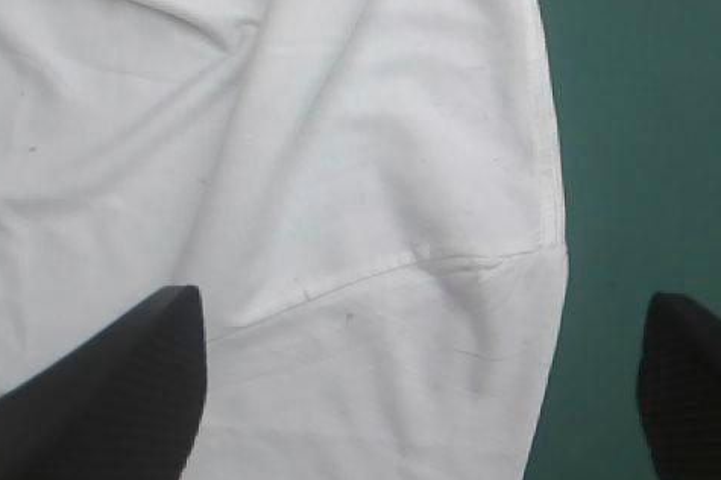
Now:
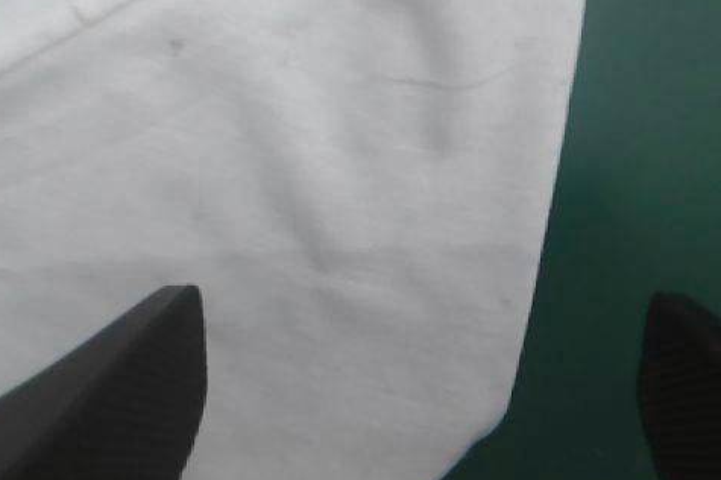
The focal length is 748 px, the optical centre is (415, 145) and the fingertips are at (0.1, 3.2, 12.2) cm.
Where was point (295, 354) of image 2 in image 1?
out of view
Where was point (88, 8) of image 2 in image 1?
[311, 292]
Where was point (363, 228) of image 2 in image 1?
[431, 434]
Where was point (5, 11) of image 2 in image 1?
[271, 288]
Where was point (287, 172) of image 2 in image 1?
[394, 394]
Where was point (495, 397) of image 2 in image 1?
out of view
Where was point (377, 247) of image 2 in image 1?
[437, 446]
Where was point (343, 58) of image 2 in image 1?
[432, 335]
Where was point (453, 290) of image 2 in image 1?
[476, 478]
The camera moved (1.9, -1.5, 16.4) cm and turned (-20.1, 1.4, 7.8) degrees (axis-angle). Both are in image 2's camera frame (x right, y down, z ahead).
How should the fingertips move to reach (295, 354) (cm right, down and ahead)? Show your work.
Same point in image 1: out of view, so can't triangulate
Depth ≈ 17.6 cm
Right of the camera = (x − centre x) × depth ÷ focal length = (295 − 415) × 17.6 ÷ 748 = -2.8 cm
Down from the camera = (y − centre y) × depth ÷ focal length = (354 − 145) × 17.6 ÷ 748 = 4.9 cm
From the fingertips = (right, down, depth) − fingertips = (-2.8, 4.9, 17.6) − (0.1, 3.2, 12.2) = (-2.9, 1.7, 5.4) cm
If I closed now, would that point be between the fingertips? no
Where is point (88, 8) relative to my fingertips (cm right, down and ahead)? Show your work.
Same point in image 1: (311, 292)
Lens distortion: small
Corrected for the turn = (311, 292) rotated by (20.1, -1.4, -7.8) degrees = (296, 42)
Parallax in x = 296 − 88 = 208 px
Pixels from centre = 296 − 415 = -119 px
Depth = (focal length × move right − pixels from centre × move ahead) ÷ parallax = (748 × 1.9 − (-119) × 16.4) ÷ 208 = (1421.2 − (-1951.6)) ÷ 208 = 3372.8 ÷ 208 = 16.2 cm
Right of the camera = (x − centre x) × depth ÷ focal length = (88 − 415) × 16.2 ÷ 748 = -7.1 cm
Down from the camera = (y − centre y) × depth ÷ focal length = (8 − 145) × 16.2 ÷ 748 = -3.0 cm
From the fingertips = (right, down, depth) − fingertips = (-7.1, -3.0, 16.2) − (0.1, 3.2, 12.2) = (-7.2, -6.2, 4.0) cm
If I closed now, would that point be between the fingertips? no
